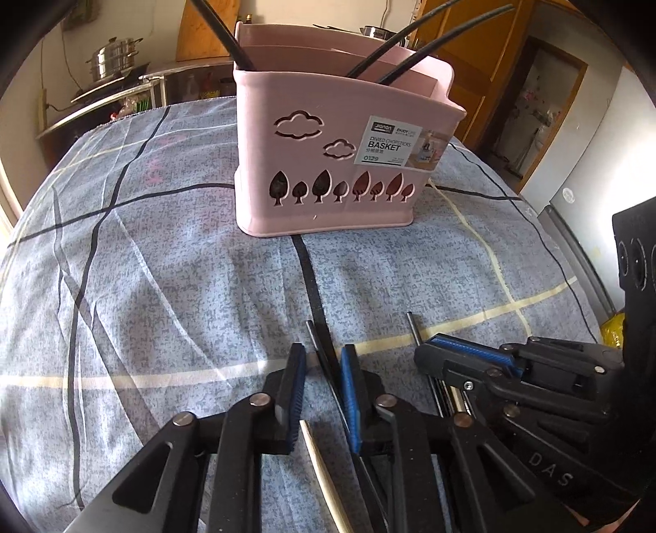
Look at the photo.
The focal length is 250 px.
Need depth of the thin black chopstick at pixel (324, 353) from the camera. Roughly is fine.
5 inches
Which of the pale wooden chopstick at pixel (324, 480) and the pink plastic divided chopstick basket at pixel (328, 164) is the camera farther from?
the pink plastic divided chopstick basket
4.6 inches — is the point at (440, 332) closer than that to the camera?
no
Distance of the blue-grey checked cloth at pixel (164, 287) from the lens? Roughly is fine.
5 inches
